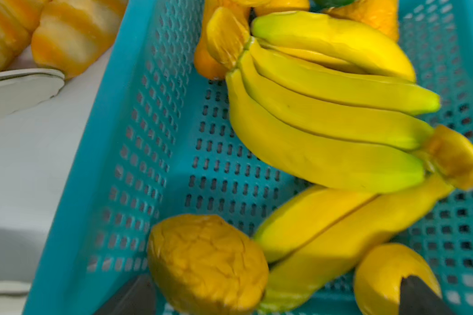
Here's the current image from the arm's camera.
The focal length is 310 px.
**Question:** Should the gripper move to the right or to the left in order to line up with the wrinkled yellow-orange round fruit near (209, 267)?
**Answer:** left

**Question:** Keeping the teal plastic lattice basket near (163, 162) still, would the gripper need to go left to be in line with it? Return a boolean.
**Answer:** true

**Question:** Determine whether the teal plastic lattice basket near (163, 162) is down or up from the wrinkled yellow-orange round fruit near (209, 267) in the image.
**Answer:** up

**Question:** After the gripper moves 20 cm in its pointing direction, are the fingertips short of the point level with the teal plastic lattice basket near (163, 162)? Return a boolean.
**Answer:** false

